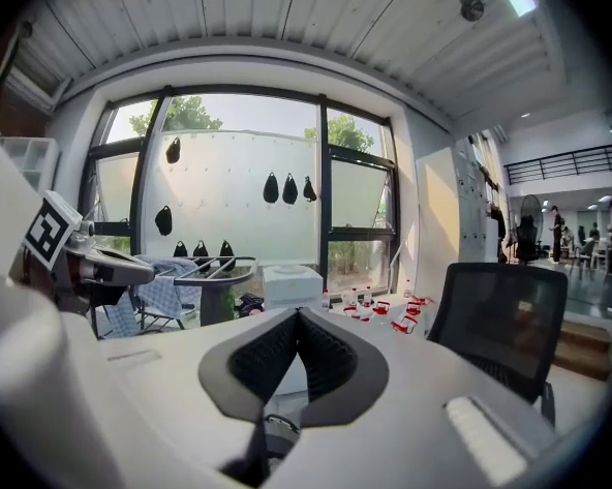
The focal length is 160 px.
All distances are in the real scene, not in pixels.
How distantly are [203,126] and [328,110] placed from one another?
133.0 centimetres

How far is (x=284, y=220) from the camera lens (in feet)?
4.479

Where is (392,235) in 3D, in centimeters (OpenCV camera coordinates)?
(98.3, -9.5, 166.0)

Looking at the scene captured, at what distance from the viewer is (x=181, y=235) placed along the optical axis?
111.7cm

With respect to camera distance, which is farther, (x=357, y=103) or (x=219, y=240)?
(x=357, y=103)

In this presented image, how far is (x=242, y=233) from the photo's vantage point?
1.269 metres

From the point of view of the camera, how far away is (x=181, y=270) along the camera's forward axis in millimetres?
563

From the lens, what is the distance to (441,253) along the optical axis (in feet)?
3.795

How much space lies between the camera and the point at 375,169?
63.43 inches

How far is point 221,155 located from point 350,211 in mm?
1360

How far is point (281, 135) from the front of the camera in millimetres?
1284

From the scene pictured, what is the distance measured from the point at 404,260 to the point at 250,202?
5.526 feet

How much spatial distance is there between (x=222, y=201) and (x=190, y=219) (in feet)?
1.066

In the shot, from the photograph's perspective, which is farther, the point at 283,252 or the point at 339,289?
the point at 339,289

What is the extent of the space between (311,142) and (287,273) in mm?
1302

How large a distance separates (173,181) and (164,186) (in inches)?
3.64

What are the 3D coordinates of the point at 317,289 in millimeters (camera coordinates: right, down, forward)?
(63, 239, 808)

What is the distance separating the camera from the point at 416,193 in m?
1.381

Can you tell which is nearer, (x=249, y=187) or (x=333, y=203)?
(x=249, y=187)

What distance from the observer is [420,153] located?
137.5cm

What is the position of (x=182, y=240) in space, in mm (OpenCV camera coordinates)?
(-1055, -19, 1124)
